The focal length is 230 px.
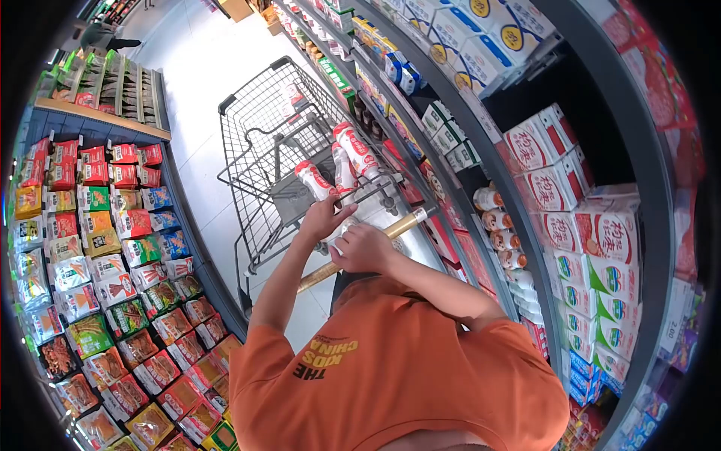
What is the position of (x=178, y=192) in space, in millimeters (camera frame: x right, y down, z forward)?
(-1453, -315, 1447)

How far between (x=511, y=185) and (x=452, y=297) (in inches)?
9.00

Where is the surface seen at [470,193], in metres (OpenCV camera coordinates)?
(0.302, -0.101, 0.566)

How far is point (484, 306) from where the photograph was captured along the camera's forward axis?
36.7cm

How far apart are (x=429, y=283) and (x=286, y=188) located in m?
0.546

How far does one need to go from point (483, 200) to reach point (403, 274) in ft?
0.978

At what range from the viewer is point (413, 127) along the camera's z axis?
0.591 meters

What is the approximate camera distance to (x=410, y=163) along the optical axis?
87.0 centimetres

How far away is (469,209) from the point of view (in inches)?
22.67

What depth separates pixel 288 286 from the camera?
16.85 inches

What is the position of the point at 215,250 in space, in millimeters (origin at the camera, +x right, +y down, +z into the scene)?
(-1094, 148, 1551)

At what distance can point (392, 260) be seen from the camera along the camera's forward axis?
41.9 centimetres

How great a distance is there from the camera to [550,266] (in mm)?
301

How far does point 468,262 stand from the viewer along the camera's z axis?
34.15 inches

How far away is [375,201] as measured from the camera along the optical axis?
1.388 m

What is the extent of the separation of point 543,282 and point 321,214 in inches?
19.28
